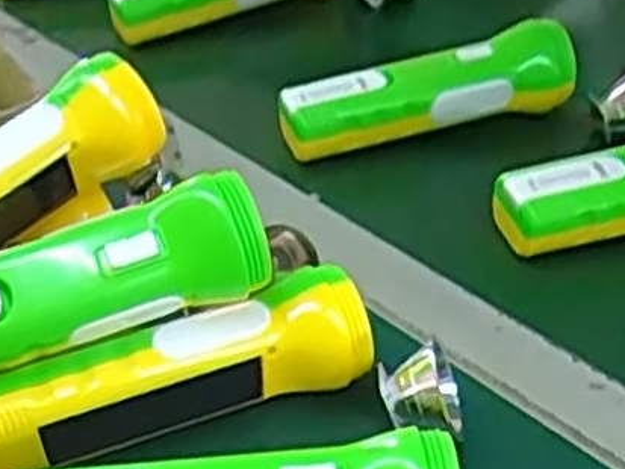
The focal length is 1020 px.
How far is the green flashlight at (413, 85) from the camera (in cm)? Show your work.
Endpoints: (281, 136), (576, 52)
Actual size ≈ 18.3 cm
Size in pixels = √((576 - 281)² + (136 - 52)²) = 307 px
Distance from the camera = focal length · actual size / size in pixels = 1020 · 18.3 / 307 = 60.8 cm
